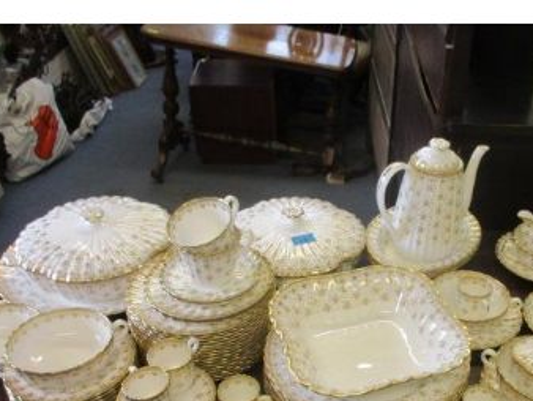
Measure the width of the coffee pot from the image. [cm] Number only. 18
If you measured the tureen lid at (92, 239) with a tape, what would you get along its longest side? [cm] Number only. 22
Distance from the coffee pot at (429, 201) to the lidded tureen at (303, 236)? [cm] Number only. 20
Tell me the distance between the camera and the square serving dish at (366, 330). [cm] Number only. 137
